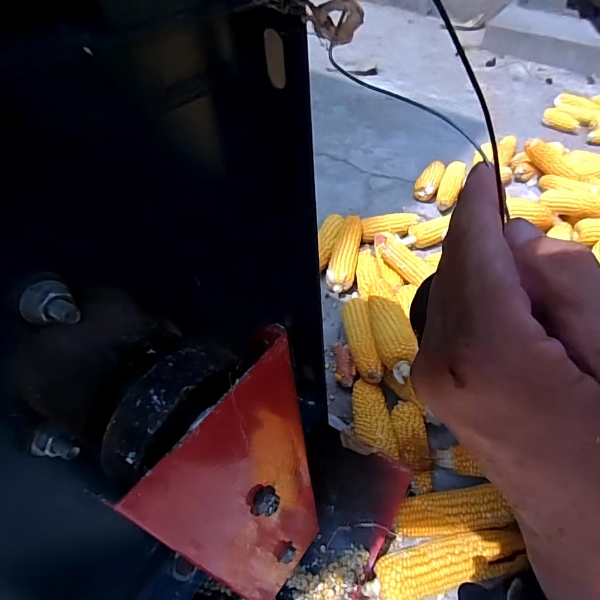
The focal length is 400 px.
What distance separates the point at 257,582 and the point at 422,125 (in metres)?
1.509

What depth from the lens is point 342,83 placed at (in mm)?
1685

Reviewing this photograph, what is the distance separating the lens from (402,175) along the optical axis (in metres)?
1.222

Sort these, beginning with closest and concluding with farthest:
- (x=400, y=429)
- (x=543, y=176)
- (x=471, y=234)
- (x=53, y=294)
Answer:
(x=471, y=234)
(x=53, y=294)
(x=400, y=429)
(x=543, y=176)

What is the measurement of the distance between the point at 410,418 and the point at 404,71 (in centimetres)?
173.0

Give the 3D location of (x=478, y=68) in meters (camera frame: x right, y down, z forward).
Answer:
(0.831, -1.033, 1.791)

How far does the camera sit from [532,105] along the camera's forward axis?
5.000 ft

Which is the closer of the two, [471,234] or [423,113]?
[471,234]

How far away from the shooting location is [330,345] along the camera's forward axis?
29.92 inches

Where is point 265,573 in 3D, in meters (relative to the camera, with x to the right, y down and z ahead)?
(-0.036, 0.336, 0.467)

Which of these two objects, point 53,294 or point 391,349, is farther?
point 391,349

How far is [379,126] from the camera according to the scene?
1.483 metres

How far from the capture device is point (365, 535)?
1.543 feet

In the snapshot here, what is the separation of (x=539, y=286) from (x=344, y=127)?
148.1cm

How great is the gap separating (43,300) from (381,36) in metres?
2.431

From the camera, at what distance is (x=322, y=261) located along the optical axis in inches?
34.86

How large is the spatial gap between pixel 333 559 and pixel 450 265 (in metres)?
0.502

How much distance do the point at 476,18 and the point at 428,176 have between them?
1723 mm

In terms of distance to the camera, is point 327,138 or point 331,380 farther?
point 327,138

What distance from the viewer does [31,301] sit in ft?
0.553

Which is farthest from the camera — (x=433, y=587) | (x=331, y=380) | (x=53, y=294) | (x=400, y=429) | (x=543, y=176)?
(x=543, y=176)

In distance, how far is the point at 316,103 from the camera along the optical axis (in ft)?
5.159

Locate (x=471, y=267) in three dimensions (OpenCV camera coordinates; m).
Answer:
(0.044, -0.008, 0.094)
